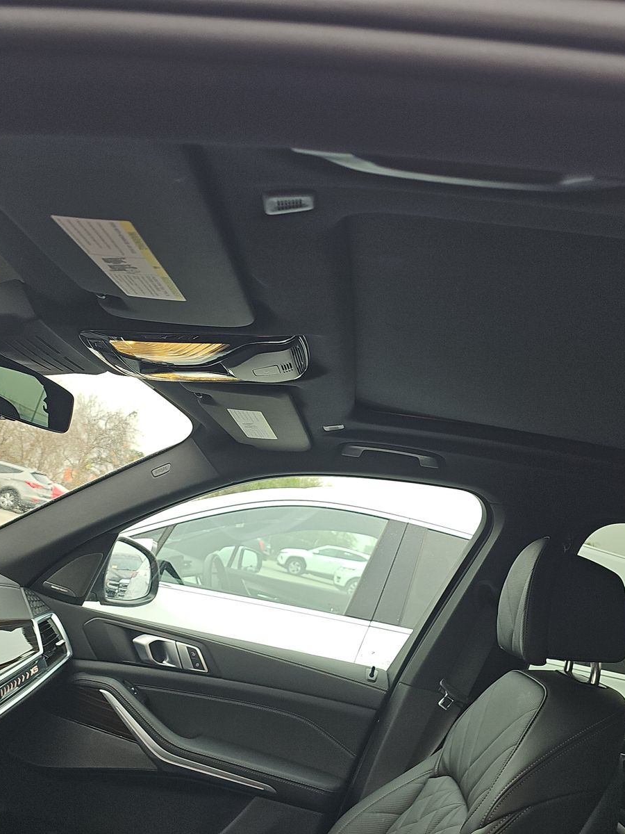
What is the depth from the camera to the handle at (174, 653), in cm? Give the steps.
Edge pixels: (133, 645), (205, 661)
True size parallel to the image plane ≈ 16.7 cm
Size in the image = √((205 − 133)² + (661 − 645)²) = 74 px
Focal length ≈ 740 px
Depth = focal length × true size / size in the image = 740 × 16.7 / 74 = 167.0 cm
